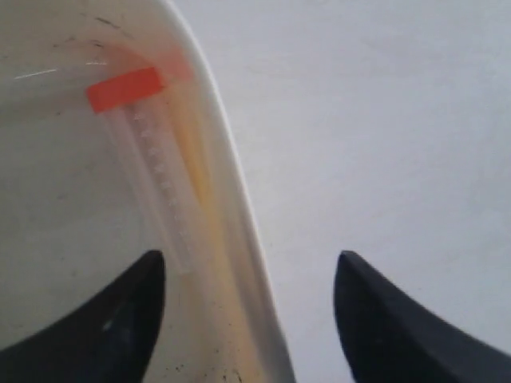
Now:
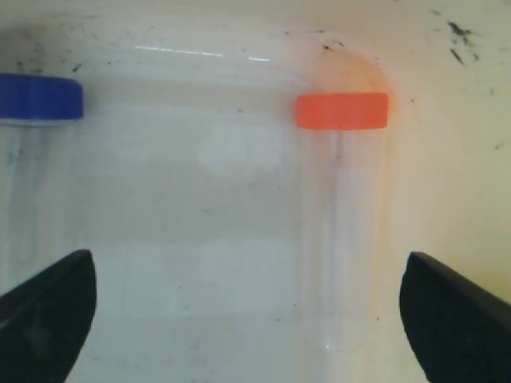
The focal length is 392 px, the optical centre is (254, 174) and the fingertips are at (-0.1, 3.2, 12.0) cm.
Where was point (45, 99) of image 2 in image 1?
out of view
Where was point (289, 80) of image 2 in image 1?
[95, 74]
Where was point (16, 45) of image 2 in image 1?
out of view
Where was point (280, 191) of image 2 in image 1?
[115, 165]
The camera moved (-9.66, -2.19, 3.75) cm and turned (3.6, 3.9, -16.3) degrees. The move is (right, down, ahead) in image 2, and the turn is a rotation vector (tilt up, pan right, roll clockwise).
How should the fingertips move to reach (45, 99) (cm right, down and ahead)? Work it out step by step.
Same point in image 1: out of view, so can't triangulate
Depth by eye ~ 13.4 cm
Right of the camera ~ -7.0 cm
Down from the camera ~ -2.5 cm
From the fingertips = (right, down, depth) - fingertips = (-7.0, -2.5, 13.4) - (-0.1, 3.2, 12.0) = (-6.9, -5.7, 1.4) cm
Between the fingers? no
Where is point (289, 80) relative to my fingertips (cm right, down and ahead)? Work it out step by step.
Same point in image 1: (95, 74)
Lens distortion: small
Corrected for the turn = (95, 74) rotated by (-3.6, -3.9, 16.3) degrees = (98, 53)
Disparity in x = 98 - 289 = -191 px
Pixels from centre = 98 - 254 = -156 px
Depth = (focal length * move right - pixels from centre * move ahead) / disparity = (392 * (-9.66) - (-156) * 3.75) / (-191) = (-3786.72 - (-585)) / (-191) = -3201.72 / (-191) = 16.8 cm
Right of the camera = (x - centre x) * depth / focal length = (289 - 254) * 16.8 / 392 = 1.5 cm
Down from the camera = (y - centre y) * depth / focal length = (80 - 174) * 16.8 / 392 = -4.0 cm
From the fingertips = (right, down, depth) - fingertips = (1.5, -4.0, 16.8) - (-0.1, 3.2, 12.0) = (1.6, -7.2, 4.8) cm
Between the fingers? no
